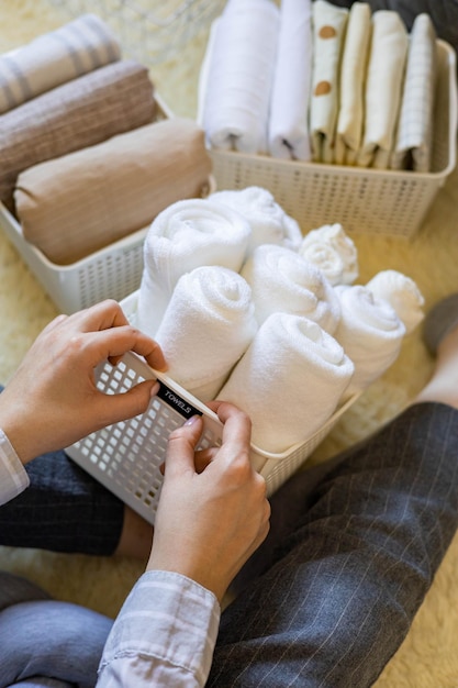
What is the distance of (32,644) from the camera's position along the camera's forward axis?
78 centimetres

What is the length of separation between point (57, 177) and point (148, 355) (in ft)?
1.16

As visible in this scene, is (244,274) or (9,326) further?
(9,326)

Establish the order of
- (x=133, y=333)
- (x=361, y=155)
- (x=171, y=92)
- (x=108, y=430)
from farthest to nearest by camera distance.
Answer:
1. (x=171, y=92)
2. (x=361, y=155)
3. (x=108, y=430)
4. (x=133, y=333)

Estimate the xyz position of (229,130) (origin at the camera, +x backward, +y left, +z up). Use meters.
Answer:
(-1.12, 0.00, 0.33)

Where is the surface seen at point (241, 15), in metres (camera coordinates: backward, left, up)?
(-1.21, -0.02, 0.56)

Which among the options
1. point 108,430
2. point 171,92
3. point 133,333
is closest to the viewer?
point 133,333

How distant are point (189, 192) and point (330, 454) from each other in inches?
18.3

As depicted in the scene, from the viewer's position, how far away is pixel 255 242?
0.88m

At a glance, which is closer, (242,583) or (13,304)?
(242,583)

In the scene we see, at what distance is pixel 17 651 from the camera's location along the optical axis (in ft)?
2.52

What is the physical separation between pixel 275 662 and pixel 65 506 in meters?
0.35

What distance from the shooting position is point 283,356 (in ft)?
2.37

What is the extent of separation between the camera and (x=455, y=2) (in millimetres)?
1249

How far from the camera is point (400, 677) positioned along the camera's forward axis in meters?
0.97

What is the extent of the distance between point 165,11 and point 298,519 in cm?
109

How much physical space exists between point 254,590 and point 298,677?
0.46 feet

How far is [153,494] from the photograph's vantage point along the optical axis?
35.5 inches

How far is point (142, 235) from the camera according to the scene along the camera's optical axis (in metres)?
1.03

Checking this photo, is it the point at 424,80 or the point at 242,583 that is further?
the point at 424,80

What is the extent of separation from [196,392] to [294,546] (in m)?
0.24

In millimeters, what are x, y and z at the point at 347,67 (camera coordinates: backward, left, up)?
(-1169, -194, 451)

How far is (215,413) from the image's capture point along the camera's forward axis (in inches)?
29.7
